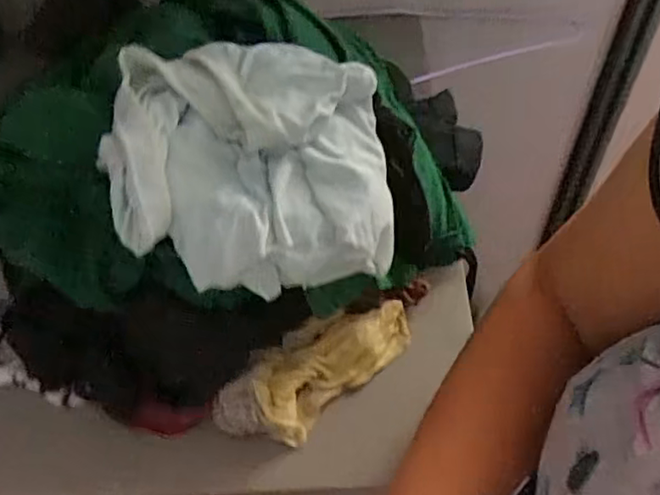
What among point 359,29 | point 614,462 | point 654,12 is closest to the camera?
point 614,462

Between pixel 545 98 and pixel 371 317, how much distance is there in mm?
398

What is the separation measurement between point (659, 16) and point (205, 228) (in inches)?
21.58

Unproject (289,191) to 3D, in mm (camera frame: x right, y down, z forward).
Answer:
(-22, -31, 346)

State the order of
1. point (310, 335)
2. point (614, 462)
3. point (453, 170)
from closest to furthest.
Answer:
point (614, 462)
point (310, 335)
point (453, 170)

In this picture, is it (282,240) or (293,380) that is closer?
(282,240)

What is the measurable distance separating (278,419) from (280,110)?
19.1cm

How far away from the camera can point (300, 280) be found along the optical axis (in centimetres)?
35.0

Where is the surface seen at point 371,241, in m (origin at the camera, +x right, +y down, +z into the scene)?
(0.023, -0.003, 0.356)

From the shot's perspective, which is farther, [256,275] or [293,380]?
[293,380]

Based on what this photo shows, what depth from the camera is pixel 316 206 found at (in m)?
0.346

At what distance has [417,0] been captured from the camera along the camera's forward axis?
2.116ft

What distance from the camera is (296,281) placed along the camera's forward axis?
1.152 ft

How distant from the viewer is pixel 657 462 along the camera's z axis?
0.213 meters

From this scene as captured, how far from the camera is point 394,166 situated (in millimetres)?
422

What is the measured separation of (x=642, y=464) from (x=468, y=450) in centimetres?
13.3

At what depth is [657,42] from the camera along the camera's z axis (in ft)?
2.173

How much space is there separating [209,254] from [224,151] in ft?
0.187

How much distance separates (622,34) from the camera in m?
0.647

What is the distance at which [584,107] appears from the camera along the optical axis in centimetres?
72.4

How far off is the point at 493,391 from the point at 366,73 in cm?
19.1

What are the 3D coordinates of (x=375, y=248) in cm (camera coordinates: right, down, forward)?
(2.6, 0.1, 35.8)

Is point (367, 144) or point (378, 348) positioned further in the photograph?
point (378, 348)
